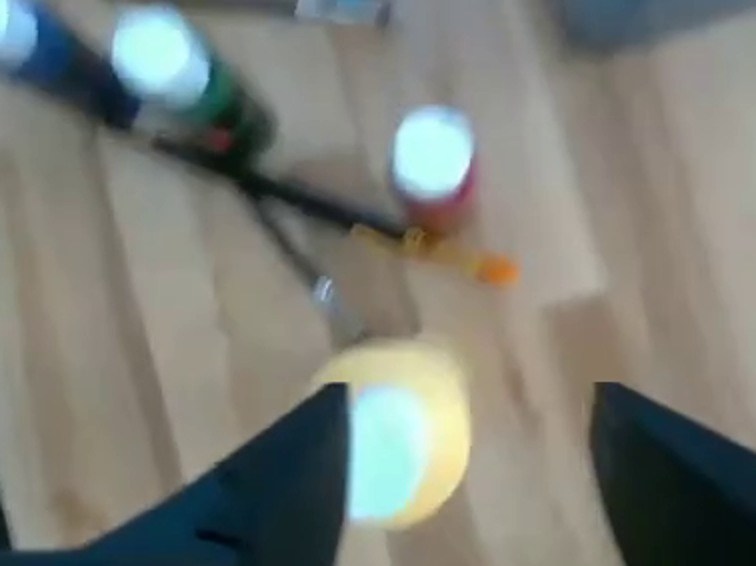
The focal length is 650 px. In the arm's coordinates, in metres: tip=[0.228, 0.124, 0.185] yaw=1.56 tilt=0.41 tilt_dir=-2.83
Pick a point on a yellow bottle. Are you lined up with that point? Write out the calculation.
Yellow bottle: pixel (395, 449)
Spot straight below the gripper: (500, 346)
Offset right in the picture: about -0.022 m
Offset up in the picture: about -0.015 m
Picture right, in the arm's axes = (cos(yaw), sin(yaw)) = (cos(1.56), sin(1.56)) = (0.011, 1.000)
Picture up, in the arm's axes = (-sin(yaw), cos(yaw)) = (-1.000, 0.011)
Move = offset right * picture right + offset up * picture up = -0.022 * (0.011, 1.000) + (-0.015) * (-1.000, 0.011) = (0.015, -0.022) m
New position = tip + move = (0.228, 0.124) + (0.015, -0.022) = (0.243, 0.102) m
Distance to move = sqrt(0.015^2 + (-0.022)^2) = 0.027 m
Lined up (within 0.02 m)? 0.027 >= 0.02, so no
